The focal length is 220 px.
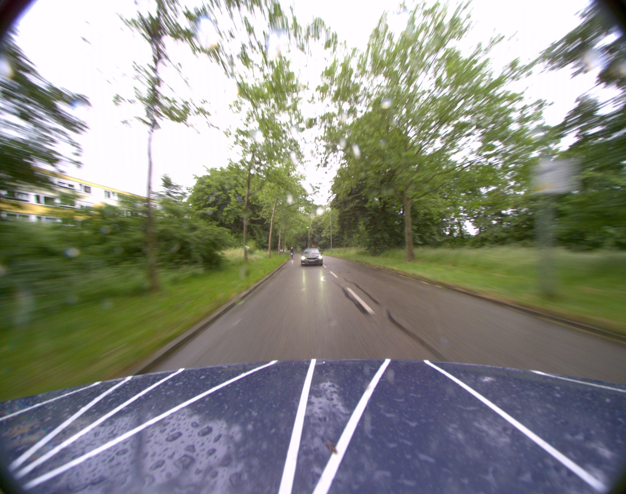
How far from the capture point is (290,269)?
17.2 m

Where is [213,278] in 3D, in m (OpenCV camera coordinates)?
(-4.94, 1.41, 10.74)

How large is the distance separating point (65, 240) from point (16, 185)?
8609mm

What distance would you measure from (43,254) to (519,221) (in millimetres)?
37989

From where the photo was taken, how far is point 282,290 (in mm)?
9003

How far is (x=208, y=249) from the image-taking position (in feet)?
40.1

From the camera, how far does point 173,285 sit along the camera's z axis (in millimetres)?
8513

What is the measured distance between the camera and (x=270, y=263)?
20.3m

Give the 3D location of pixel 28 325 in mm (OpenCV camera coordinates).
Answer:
(-5315, 1417, 4089)

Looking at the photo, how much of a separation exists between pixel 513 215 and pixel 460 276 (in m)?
26.7

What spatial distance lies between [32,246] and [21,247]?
0.78 ft

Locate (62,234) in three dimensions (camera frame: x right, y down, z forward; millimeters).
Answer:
(-11607, -676, 10137)

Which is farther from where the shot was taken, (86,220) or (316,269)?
(316,269)

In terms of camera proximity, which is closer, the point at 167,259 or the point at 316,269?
the point at 167,259

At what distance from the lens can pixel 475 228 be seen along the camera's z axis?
36331 millimetres

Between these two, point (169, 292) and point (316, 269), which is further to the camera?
point (316, 269)

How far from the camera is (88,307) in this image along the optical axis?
5.43m

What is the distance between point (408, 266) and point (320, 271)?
18.3 ft

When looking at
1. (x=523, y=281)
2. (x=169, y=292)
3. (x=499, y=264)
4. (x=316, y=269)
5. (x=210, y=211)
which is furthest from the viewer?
(x=210, y=211)

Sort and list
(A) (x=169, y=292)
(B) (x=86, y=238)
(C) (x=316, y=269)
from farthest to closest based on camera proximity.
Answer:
(C) (x=316, y=269)
(B) (x=86, y=238)
(A) (x=169, y=292)

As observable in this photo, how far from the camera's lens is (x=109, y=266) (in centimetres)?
853

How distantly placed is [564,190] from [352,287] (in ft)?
20.9

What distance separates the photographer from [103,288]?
222 inches
